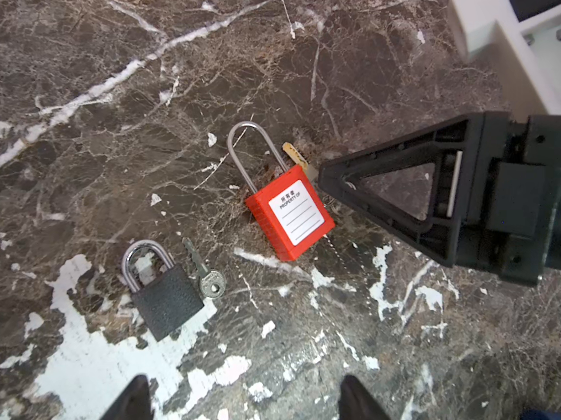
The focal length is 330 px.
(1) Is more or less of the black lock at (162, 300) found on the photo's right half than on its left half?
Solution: less
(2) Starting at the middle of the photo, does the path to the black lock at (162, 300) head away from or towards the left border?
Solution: towards
